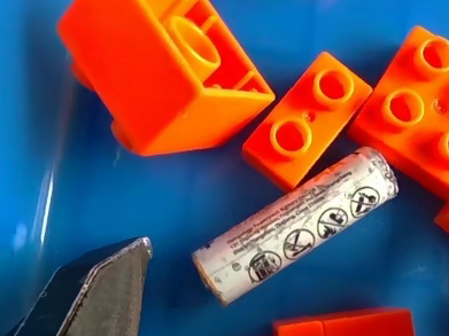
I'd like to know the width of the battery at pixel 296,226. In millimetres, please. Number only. 14
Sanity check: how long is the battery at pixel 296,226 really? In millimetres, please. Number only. 50
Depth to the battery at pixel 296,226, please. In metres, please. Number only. 0.102
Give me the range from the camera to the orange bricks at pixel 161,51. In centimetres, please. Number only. 8.6
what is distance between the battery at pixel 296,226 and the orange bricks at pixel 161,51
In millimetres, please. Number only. 46
